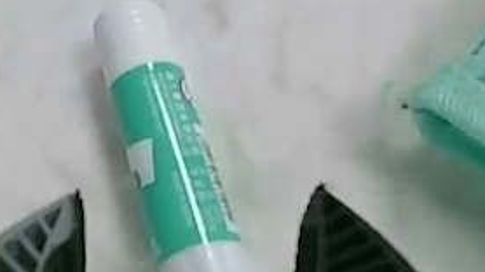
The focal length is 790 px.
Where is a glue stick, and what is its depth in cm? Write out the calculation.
Position in the image: (173, 161)
Edge pixels: (131, 174), (212, 151)
Size in the image = √((212 - 131)² + (174 - 151)²) = 84 px
Physical size ≈ 2.1 cm
Depth = focal length × physical size / size in the image = 790 × 2.1 / 84 = 19.8 cm
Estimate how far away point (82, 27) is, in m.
0.24
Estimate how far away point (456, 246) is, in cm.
18.0
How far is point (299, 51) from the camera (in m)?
0.21
